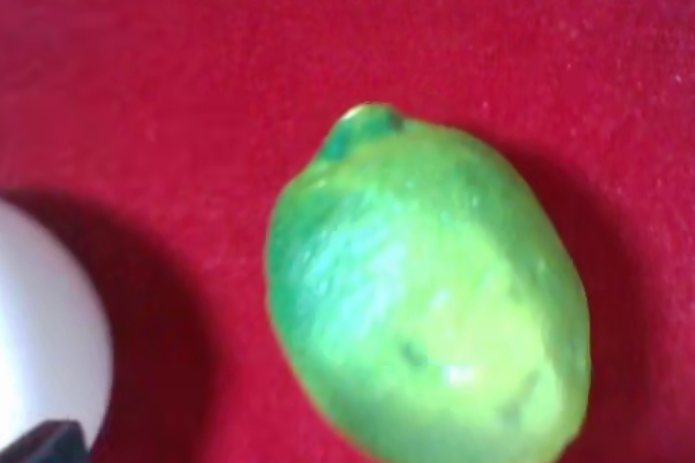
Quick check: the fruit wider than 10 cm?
no

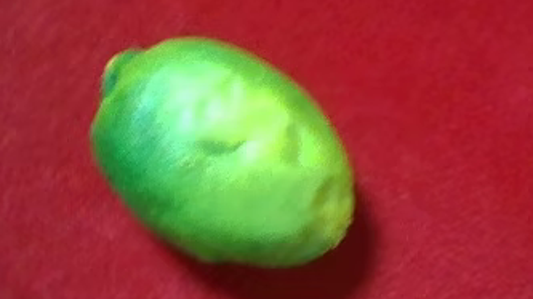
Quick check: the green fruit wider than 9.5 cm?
no

